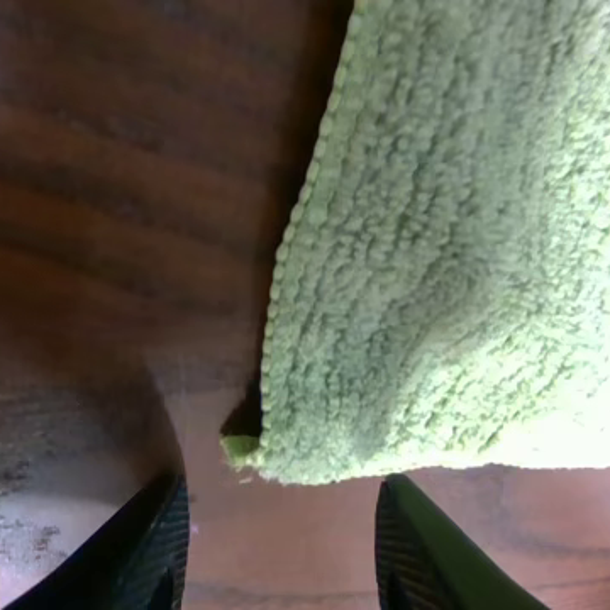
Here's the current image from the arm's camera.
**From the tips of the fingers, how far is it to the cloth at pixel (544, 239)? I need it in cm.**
about 6.5 cm

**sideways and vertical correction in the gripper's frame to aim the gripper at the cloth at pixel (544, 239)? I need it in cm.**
4.7 cm right; 4.1 cm up

